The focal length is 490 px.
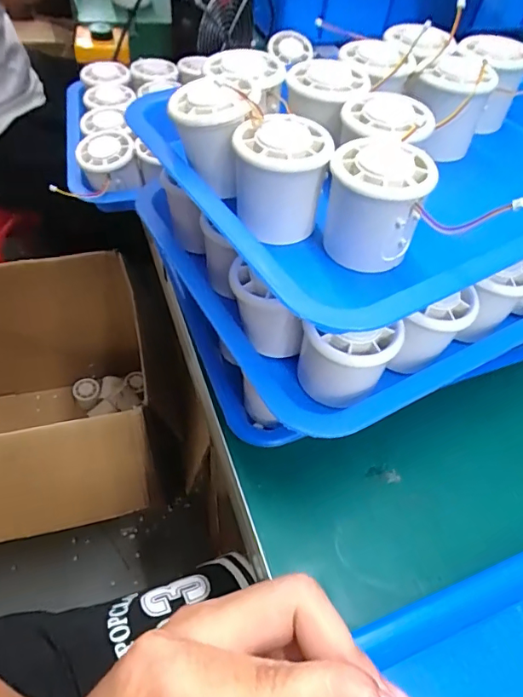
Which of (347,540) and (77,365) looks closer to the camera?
(347,540)

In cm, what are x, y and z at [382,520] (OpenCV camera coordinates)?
(8.2, 11.7, 33.5)

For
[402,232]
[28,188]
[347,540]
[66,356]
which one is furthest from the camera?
[66,356]

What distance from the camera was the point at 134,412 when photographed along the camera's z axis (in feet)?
2.35

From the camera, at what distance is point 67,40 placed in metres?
1.59

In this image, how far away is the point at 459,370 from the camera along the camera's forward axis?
300mm

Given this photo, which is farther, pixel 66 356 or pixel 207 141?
pixel 66 356

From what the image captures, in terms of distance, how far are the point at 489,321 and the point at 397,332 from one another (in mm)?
92

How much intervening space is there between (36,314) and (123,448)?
416 mm

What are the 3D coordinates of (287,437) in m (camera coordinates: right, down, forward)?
(0.018, 0.061, 0.336)

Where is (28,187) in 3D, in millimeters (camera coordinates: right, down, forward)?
(-452, -312, 955)

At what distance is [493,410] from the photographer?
38.6cm

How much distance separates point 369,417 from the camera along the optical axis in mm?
274

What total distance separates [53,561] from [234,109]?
0.91m

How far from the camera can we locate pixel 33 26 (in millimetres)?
1448

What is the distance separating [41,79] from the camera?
96.2 centimetres

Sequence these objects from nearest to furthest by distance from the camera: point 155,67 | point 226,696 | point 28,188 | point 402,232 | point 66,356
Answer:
point 226,696 → point 402,232 → point 155,67 → point 28,188 → point 66,356

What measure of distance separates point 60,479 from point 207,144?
0.60 metres

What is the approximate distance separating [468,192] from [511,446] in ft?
0.68

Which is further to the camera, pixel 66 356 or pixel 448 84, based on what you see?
pixel 66 356

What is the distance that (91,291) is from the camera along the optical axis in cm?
96.6

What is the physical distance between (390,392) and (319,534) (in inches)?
4.35

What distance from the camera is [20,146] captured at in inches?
36.10
